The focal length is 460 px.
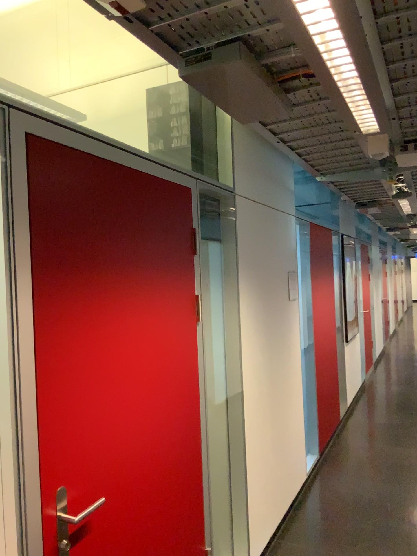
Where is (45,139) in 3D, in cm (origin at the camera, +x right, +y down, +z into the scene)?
(-45, -37, 127)

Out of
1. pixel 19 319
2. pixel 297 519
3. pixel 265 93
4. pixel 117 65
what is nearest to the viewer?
pixel 19 319

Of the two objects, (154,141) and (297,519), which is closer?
(154,141)

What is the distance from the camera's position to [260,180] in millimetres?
2945

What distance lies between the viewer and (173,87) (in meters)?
2.39

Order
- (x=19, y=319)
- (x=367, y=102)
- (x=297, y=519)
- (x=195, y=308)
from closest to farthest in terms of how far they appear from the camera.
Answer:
(x=19, y=319) < (x=367, y=102) < (x=195, y=308) < (x=297, y=519)

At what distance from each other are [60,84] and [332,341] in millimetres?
3362

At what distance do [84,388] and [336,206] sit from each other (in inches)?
150

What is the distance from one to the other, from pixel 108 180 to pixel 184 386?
93cm

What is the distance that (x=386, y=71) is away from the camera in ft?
4.79

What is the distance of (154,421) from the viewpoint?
1.74 m

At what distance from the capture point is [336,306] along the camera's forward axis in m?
4.89

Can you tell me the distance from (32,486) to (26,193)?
0.75m

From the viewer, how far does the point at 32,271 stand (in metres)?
1.21

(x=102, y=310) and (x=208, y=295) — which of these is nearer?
(x=102, y=310)

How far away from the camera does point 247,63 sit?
1.26 metres

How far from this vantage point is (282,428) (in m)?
3.20

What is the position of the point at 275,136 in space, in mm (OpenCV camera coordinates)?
(323, -640, 2193)

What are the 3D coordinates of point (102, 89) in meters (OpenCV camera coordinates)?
(-0.68, -1.17, 2.97)

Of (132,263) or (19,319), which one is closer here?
(19,319)

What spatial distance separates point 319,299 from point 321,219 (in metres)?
0.75

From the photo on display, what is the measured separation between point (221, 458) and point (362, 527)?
128 centimetres

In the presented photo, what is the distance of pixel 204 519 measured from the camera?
2.37m
